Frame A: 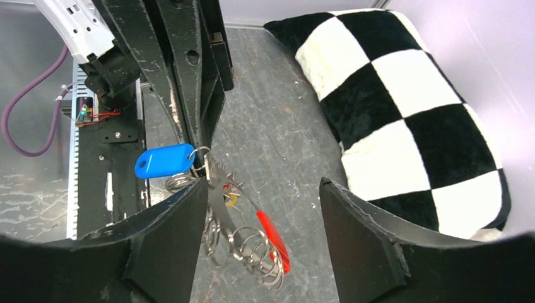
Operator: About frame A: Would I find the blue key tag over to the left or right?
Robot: left
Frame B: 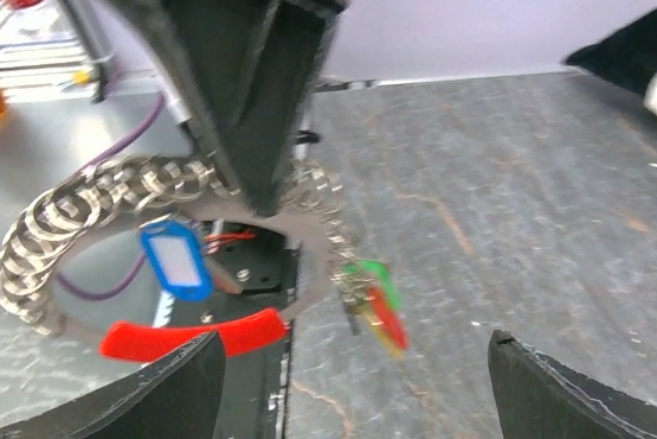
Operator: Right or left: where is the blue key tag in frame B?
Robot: left
